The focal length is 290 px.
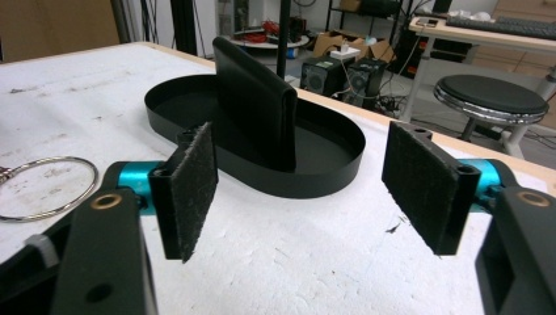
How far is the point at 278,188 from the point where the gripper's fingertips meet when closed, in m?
0.153

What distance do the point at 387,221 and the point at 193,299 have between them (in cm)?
17.1

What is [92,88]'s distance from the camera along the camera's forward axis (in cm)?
44.8

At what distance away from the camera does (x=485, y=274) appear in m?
0.072

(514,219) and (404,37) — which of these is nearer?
(514,219)

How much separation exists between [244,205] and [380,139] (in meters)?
0.212

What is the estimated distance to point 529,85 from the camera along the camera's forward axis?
147.6 centimetres

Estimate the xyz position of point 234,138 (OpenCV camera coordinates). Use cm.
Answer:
(-5.4, -2.3, 35.1)

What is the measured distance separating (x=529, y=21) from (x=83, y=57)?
5.844 ft

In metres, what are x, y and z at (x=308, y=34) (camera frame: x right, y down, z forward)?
(0.344, -1.366, 3.179)

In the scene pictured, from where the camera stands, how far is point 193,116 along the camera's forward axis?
15.34 inches

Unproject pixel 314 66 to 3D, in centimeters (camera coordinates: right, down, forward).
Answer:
(20.5, -51.5, 161.6)

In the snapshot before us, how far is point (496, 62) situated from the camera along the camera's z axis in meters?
1.692

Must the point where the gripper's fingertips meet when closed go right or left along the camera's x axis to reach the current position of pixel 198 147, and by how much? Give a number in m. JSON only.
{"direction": "left", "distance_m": 0.035}

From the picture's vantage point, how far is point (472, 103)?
0.871m

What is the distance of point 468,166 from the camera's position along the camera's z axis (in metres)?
0.079

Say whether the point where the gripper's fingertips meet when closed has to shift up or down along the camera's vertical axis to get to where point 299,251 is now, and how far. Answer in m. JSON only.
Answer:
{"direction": "down", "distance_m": 0.066}

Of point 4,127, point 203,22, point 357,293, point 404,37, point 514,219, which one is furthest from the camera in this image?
point 404,37

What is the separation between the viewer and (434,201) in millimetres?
86

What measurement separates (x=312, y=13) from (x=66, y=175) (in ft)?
11.204

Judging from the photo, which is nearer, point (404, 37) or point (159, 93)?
point (159, 93)

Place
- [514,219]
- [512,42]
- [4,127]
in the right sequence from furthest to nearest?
[512,42] > [4,127] > [514,219]

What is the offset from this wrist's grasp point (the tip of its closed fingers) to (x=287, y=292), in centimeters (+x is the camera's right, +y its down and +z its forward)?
(-0.2, 8.5, 8.0)

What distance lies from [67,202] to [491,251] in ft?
0.965

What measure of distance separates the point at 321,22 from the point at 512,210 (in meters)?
3.523

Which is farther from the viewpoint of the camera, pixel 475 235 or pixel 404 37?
pixel 404 37

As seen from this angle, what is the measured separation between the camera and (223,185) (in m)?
0.278
